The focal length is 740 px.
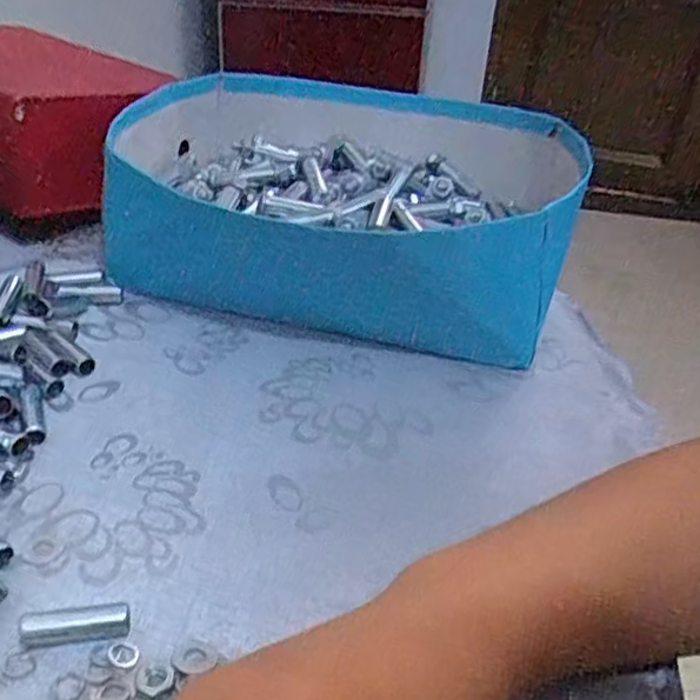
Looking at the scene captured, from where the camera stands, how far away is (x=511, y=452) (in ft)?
1.267

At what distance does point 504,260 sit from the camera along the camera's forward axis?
1.372 feet

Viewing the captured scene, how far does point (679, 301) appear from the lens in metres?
0.504

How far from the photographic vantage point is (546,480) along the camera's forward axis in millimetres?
370

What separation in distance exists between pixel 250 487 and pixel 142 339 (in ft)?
0.466

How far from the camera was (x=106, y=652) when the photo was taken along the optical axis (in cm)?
27.0

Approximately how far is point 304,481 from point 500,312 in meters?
0.162

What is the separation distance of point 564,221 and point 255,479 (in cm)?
21.8

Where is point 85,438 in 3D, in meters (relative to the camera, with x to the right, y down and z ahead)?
(-0.133, 0.044, 0.367)

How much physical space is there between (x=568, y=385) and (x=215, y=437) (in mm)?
206

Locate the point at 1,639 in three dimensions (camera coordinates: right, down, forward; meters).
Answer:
(-0.130, 0.108, 0.271)

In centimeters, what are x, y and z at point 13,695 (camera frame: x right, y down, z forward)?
(-11.9, 12.2, 25.5)

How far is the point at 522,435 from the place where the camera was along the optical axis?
1.298ft

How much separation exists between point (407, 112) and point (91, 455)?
1.196 ft

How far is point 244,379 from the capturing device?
41.8 centimetres

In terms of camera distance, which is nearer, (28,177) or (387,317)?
(387,317)

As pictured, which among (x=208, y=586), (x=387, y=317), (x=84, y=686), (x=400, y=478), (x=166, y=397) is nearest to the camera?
(x=84, y=686)

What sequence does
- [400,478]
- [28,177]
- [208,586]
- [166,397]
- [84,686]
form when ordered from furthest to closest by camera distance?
[28,177]
[166,397]
[400,478]
[208,586]
[84,686]

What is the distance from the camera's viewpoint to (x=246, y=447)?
0.370 metres

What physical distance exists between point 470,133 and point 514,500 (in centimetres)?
31.7

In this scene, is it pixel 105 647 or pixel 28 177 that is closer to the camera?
pixel 105 647

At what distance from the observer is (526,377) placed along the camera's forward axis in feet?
1.439

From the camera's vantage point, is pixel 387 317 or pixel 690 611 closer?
pixel 690 611
